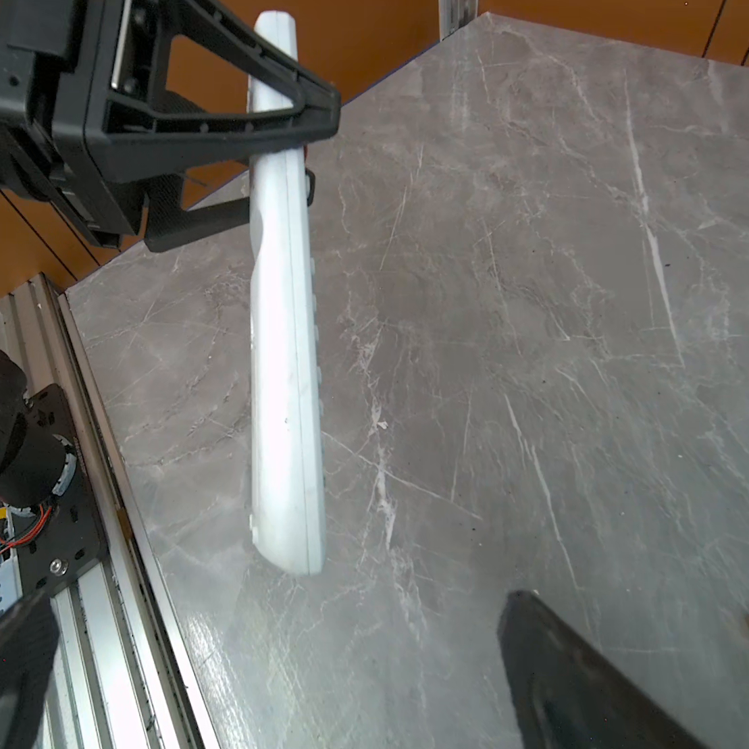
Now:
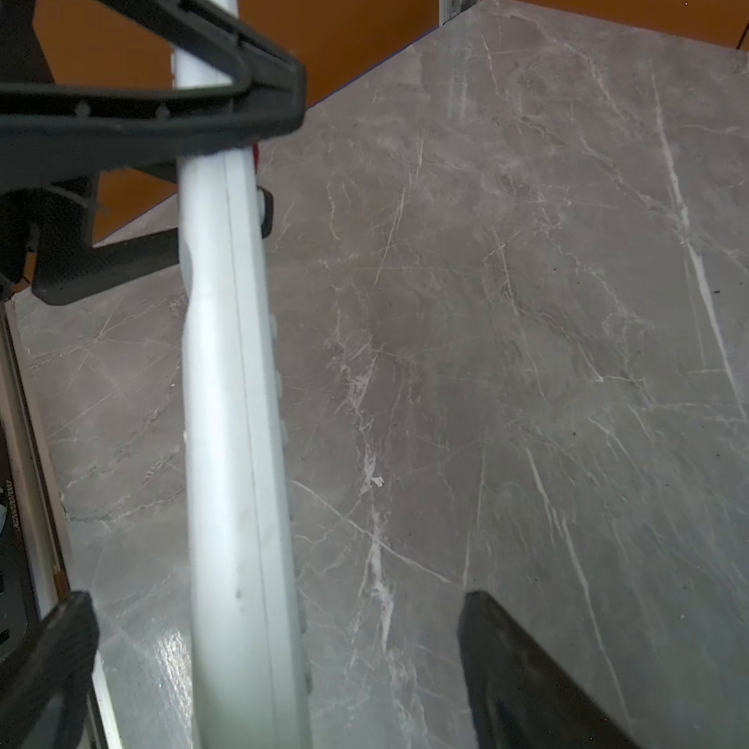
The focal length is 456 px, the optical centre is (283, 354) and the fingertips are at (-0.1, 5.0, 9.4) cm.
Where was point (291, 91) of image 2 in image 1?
[331, 110]
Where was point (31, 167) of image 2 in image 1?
[172, 162]
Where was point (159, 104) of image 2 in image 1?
[246, 122]
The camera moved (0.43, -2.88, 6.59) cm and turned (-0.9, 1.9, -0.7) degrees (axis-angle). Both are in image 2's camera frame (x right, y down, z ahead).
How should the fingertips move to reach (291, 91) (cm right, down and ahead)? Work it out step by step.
Same point in image 1: (331, 110)
Lens distortion: small, but non-square pixels can throw off triangulation
Estimated depth ≈ 10.4 cm
Right of the camera ≈ 0.2 cm
Down from the camera ≈ -5.6 cm
From the fingertips = (right, down, depth) - fingertips = (0.2, -5.6, 10.4) - (-0.1, 5.0, 9.4) = (0.3, -10.6, 1.0) cm
Would the fingertips close on that exact spot? no
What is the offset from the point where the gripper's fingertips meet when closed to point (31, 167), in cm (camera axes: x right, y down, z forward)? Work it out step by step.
Same point in image 1: (172, 162)
Lens distortion: small
Corrected for the turn = (172, 162) rotated by (0.9, -1.9, 0.7) degrees = (157, 150)
Disparity in x = 157 - 31 = 126 px
Pixels from centre = 157 - 283 = -126 px
Depth = (focal length · move right - pixels from centre · move ahead) / disparity = (456 · 0.43 - (-126) · 6.59) / 126 = (196.08 - (-830.34)) / 126 = 1026.42 / 126 = 8.1 cm
Right of the camera ≈ -4.5 cm
Down from the camera ≈ -3.1 cm
From the fingertips = (right, down, depth) - fingertips = (-4.5, -3.1, 8.1) - (-0.1, 5.0, 9.4) = (-4.4, -8.1, -1.3) cm
Would the fingertips close on that exact spot? no
